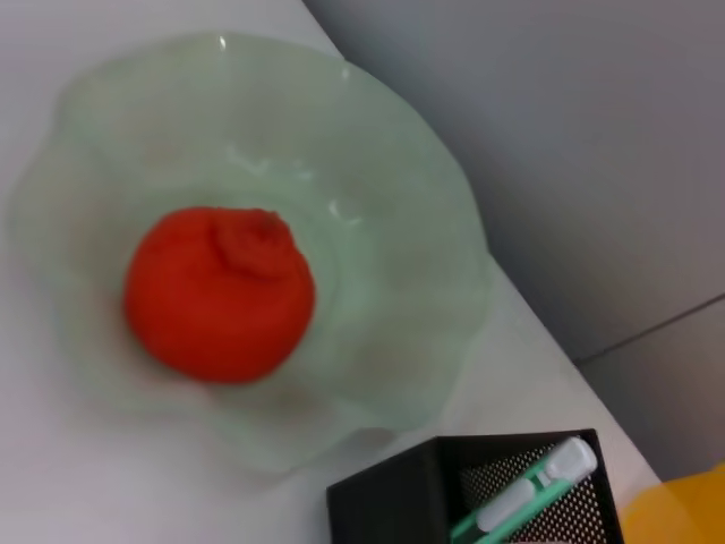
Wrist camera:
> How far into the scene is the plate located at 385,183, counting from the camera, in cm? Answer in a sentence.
The plate located at 385,183 lies at roughly 38.5cm from the camera.
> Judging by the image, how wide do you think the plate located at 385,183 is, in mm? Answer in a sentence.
The span of the plate located at 385,183 from edge to edge is 236mm.
